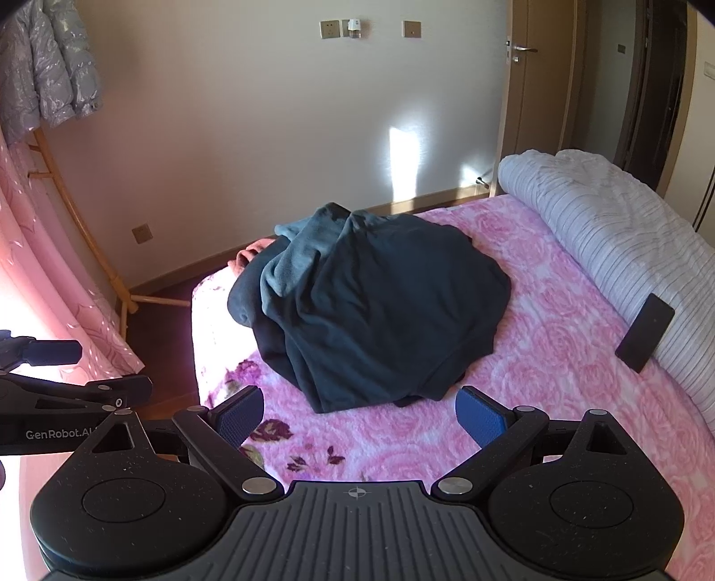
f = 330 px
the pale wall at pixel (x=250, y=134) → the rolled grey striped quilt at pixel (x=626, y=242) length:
1398 millimeters
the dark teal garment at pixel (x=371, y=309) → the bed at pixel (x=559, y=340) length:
349 millimeters
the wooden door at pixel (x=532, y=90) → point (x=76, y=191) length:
2419 millimeters
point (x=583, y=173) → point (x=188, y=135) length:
1452 millimeters
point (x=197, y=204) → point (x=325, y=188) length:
627 millimeters
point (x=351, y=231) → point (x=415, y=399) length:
351 millimeters
